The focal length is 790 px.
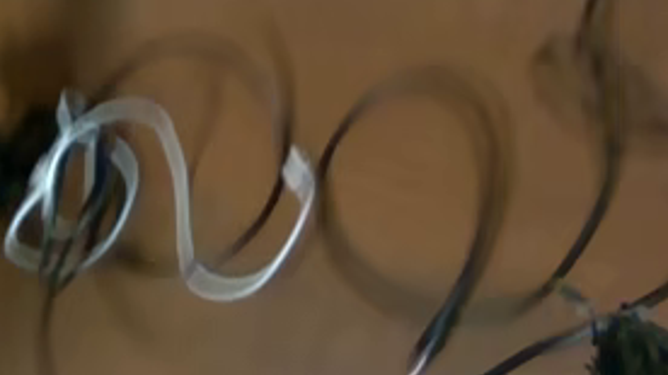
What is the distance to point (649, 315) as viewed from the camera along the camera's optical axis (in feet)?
1.318

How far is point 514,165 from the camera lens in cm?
44.3

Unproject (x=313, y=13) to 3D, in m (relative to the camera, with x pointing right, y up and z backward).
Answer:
(-0.014, 0.115, -0.517)

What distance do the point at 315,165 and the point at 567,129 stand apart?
141mm

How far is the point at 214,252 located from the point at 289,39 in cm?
14.8

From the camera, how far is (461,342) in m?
0.428

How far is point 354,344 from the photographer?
1.471 feet

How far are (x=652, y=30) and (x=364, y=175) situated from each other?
0.551ft

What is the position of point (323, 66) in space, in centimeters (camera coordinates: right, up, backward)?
(-0.8, 7.7, -50.3)

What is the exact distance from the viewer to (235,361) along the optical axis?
47.1cm

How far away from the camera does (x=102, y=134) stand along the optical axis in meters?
0.557

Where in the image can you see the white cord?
(64, 202)

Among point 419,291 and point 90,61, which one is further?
point 90,61

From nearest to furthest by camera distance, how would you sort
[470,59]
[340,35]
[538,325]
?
[538,325] → [470,59] → [340,35]

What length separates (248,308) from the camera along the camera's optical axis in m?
0.477

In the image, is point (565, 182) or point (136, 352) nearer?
point (565, 182)

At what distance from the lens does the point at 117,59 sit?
573mm

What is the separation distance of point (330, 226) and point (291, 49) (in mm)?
123
